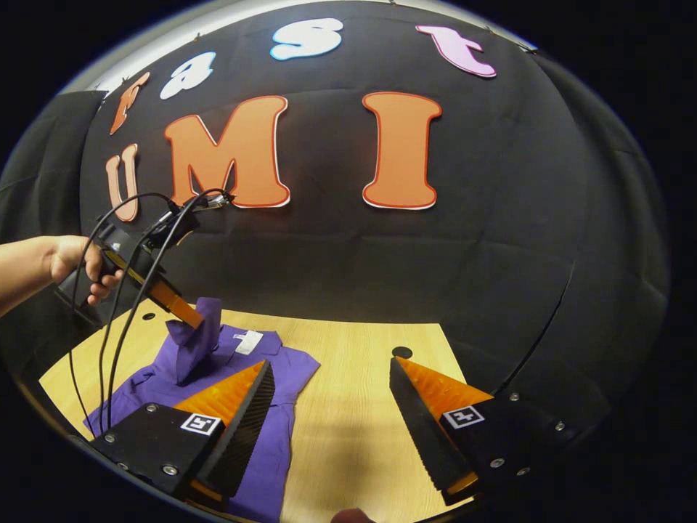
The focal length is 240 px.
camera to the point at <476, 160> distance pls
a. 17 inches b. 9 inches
a
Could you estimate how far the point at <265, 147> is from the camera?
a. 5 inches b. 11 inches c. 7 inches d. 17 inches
d
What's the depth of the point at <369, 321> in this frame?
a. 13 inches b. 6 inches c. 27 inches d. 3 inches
c
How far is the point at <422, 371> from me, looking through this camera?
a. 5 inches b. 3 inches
a
